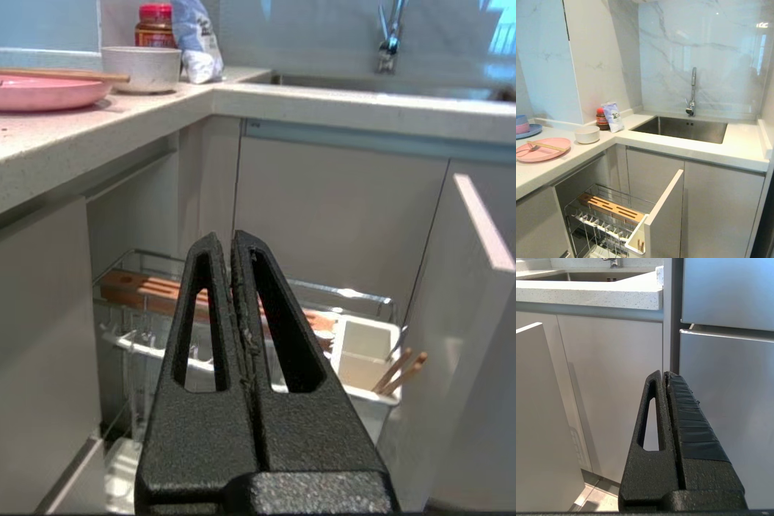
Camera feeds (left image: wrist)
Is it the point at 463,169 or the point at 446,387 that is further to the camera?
the point at 463,169

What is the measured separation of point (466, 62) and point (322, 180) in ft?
2.080

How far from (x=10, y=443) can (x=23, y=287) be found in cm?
15.9

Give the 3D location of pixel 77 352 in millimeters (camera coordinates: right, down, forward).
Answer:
(-213, 112, 535)

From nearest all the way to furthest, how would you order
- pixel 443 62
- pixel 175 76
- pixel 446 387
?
1. pixel 446 387
2. pixel 175 76
3. pixel 443 62

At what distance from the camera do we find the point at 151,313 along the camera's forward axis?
0.704 m

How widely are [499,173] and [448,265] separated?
0.219 m

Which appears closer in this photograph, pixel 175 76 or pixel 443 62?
pixel 175 76

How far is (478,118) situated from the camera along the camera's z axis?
2.242 feet

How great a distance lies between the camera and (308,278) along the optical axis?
2.827ft

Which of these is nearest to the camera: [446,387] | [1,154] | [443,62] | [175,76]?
[1,154]

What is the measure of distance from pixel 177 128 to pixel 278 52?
2.454 ft

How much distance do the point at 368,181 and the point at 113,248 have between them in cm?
43.6

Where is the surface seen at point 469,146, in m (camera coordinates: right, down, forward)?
(0.290, -0.156, 0.717)

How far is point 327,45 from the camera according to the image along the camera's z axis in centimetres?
123.8

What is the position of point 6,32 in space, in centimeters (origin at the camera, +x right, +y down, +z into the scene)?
(-44.0, -39.6, 77.9)

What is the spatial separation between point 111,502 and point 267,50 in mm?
1122

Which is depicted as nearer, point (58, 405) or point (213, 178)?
point (58, 405)

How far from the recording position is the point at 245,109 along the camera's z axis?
74.9cm

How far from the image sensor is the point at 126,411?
89.4 centimetres

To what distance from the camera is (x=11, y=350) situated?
0.410m

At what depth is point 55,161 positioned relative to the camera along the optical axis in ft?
1.268

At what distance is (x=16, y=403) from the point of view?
43.1 centimetres
